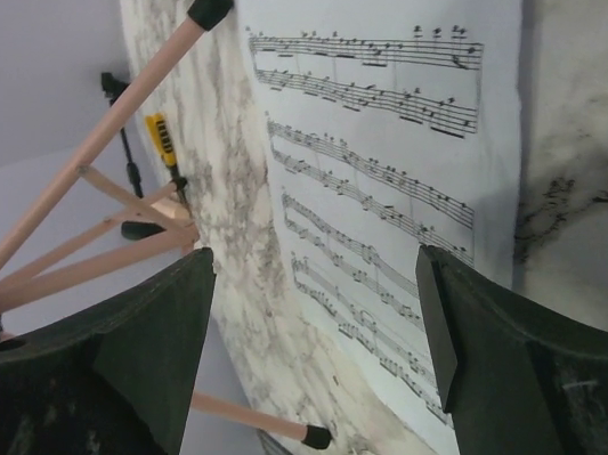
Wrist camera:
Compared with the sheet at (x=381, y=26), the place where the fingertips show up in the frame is lower.
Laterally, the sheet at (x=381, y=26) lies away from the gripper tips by 0.9 inches to the right.
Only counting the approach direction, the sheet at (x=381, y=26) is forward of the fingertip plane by 2.8 inches.
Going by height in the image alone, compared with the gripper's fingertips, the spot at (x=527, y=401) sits lower.
